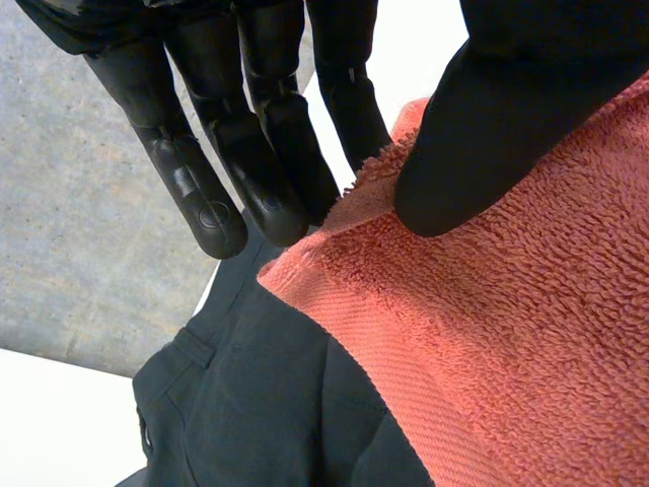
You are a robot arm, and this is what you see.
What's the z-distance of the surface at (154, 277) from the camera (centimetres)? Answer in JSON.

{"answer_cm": 57.8}

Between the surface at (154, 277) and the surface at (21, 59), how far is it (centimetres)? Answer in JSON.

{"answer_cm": 30.6}

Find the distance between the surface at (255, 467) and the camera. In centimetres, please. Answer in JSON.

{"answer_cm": 18.0}

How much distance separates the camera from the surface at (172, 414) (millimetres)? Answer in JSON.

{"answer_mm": 251}

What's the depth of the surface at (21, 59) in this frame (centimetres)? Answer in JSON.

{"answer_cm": 45.7}

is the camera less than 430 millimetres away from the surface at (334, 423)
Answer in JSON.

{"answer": true}

